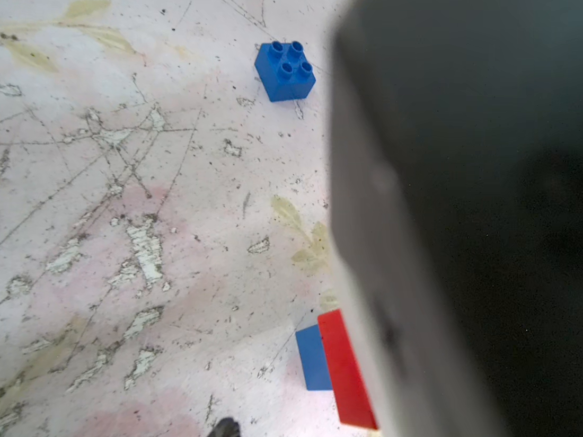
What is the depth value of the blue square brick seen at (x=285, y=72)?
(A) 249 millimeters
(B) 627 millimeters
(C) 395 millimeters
A
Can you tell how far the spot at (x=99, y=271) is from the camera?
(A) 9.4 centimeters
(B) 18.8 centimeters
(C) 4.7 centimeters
B
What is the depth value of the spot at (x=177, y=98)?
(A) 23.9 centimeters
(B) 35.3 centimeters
A
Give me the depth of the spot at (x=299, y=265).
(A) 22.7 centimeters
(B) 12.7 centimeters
A
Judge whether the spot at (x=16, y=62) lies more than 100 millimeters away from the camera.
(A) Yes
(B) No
A
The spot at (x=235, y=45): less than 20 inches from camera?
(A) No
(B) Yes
B
